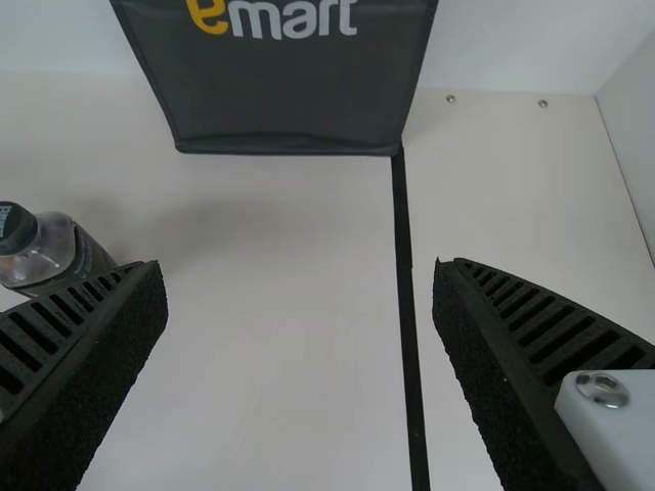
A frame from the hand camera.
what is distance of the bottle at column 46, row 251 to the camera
approximately 32.7 cm

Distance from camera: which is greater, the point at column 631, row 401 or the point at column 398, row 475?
the point at column 398, row 475

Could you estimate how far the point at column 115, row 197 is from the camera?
approximately 49.8 cm

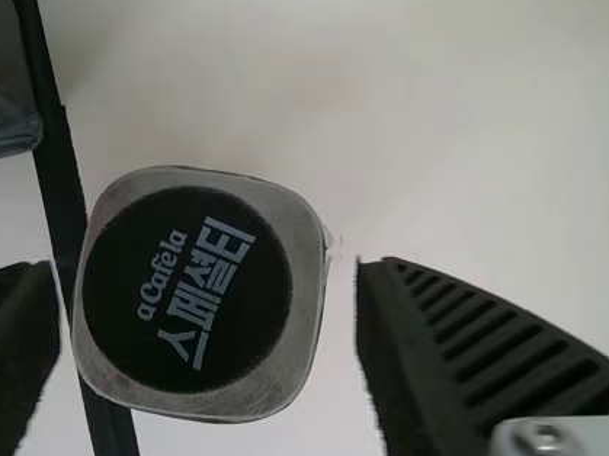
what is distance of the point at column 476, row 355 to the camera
approximately 8.7 cm

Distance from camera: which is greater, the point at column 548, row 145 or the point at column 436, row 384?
the point at column 548, row 145

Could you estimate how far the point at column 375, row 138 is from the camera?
approximately 28.6 cm

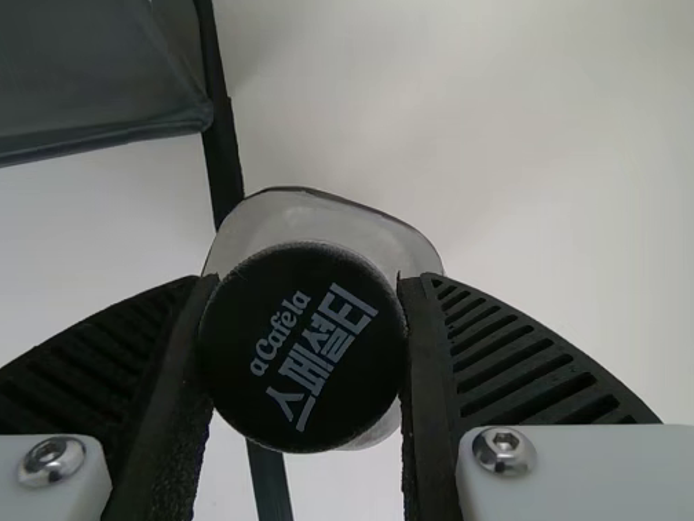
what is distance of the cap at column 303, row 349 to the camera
approximately 9.5 cm

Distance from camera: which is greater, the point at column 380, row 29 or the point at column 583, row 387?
the point at column 380, row 29

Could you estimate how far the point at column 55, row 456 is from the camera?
approximately 6.3 cm

